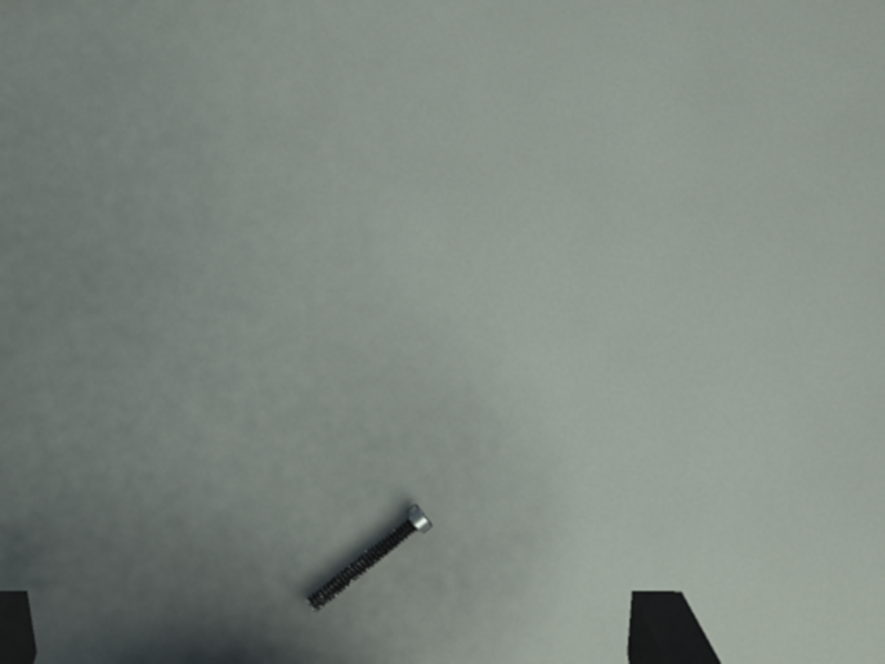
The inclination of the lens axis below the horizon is 81 degrees.
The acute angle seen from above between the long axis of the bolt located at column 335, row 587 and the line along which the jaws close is 38 degrees.
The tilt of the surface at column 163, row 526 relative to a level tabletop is 0 degrees.
